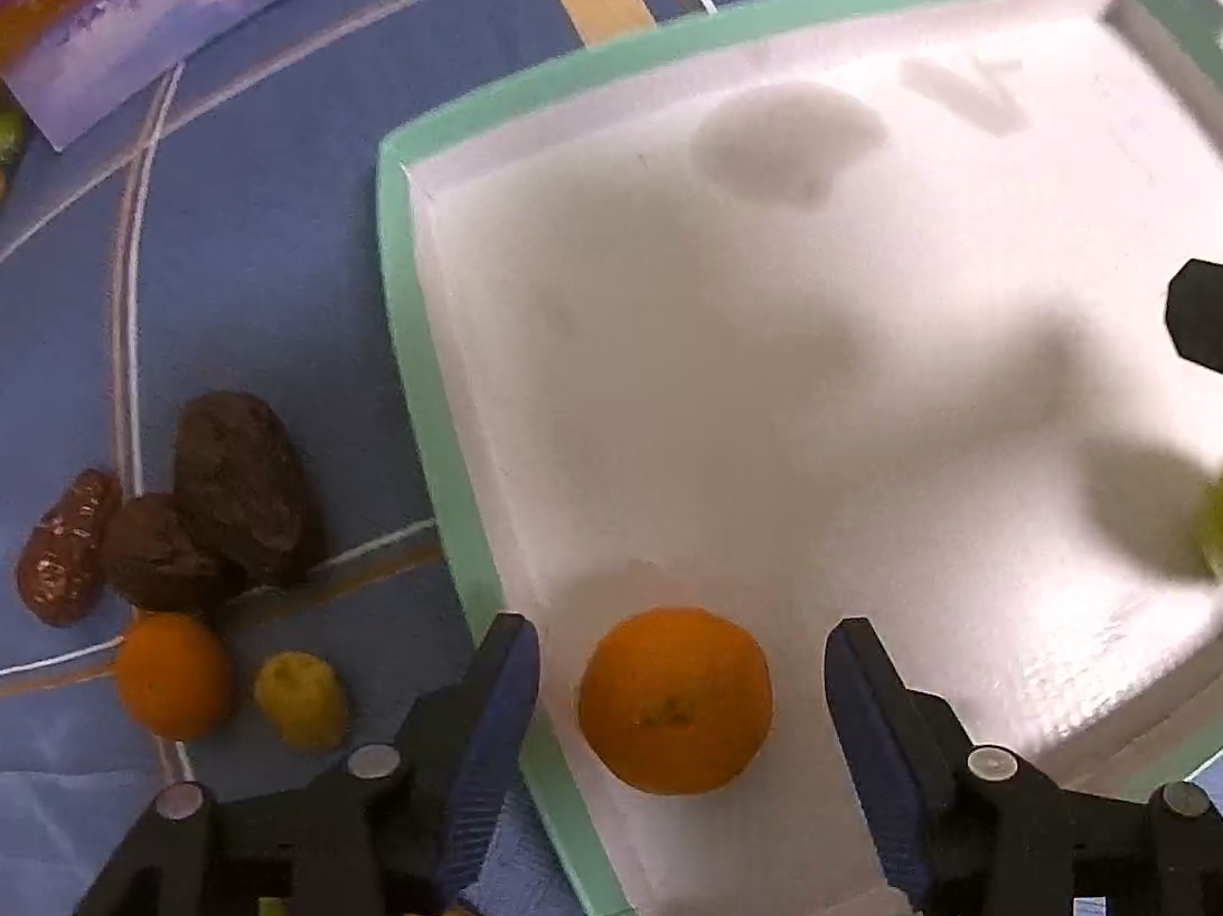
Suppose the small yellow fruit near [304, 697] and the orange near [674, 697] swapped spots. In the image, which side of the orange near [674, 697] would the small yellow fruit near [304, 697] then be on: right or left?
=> right
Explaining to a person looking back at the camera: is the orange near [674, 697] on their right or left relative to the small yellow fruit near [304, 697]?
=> left
